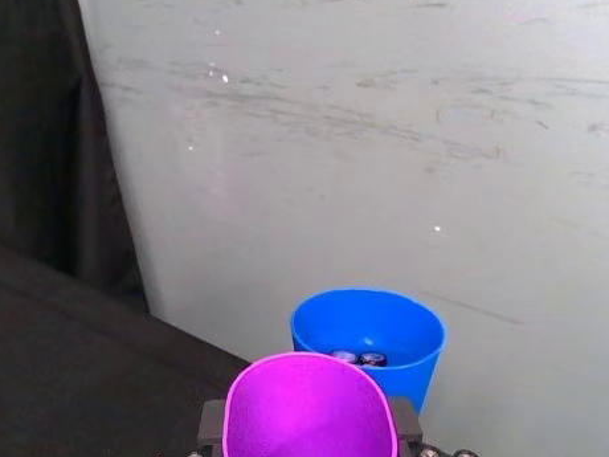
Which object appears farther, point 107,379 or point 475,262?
point 475,262

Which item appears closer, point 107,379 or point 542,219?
point 107,379

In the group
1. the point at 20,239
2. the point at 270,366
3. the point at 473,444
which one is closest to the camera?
the point at 270,366

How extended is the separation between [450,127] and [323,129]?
16.0 cm

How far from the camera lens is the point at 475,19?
506mm

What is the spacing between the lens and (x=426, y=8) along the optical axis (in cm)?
52.8

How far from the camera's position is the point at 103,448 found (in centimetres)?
37.1

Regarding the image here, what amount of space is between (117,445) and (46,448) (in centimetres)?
5.2

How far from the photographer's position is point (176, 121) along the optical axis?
804mm

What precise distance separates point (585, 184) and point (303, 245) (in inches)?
14.24

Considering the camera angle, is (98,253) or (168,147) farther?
(98,253)

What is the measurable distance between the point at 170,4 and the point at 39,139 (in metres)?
0.291

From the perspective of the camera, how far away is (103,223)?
0.907 metres

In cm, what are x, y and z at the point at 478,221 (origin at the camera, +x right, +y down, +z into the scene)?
(18.7, -0.7, 57.8)

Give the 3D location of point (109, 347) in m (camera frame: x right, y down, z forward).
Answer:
(-0.185, 0.113, 0.476)

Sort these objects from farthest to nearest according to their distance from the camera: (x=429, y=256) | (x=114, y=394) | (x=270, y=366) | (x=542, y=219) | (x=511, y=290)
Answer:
(x=429, y=256)
(x=511, y=290)
(x=542, y=219)
(x=114, y=394)
(x=270, y=366)

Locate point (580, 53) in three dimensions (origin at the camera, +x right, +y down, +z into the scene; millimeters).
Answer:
(236, -150, 468)

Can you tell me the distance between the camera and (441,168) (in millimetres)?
580

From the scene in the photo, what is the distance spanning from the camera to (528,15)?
1.576 ft

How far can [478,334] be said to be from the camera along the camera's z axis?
2.071 feet

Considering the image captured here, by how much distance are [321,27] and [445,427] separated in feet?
1.778

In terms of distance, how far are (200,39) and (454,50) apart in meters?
0.354

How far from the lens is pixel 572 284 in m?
0.544
